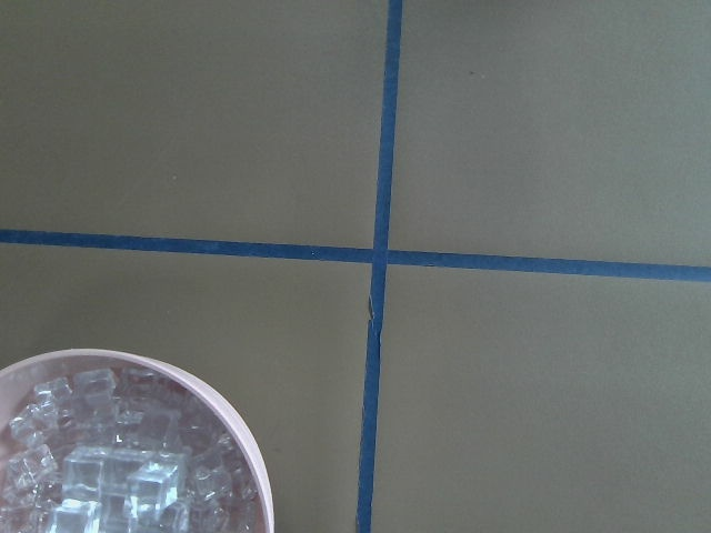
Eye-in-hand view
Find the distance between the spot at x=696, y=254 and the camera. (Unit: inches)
14 in.
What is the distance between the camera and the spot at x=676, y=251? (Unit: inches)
14 in.
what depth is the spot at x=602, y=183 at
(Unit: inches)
14 in.
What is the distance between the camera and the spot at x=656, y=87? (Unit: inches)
14 in.
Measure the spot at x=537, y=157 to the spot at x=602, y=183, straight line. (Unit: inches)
2 in.
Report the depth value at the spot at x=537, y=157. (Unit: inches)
14 in.
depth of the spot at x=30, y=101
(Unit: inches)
15 in.
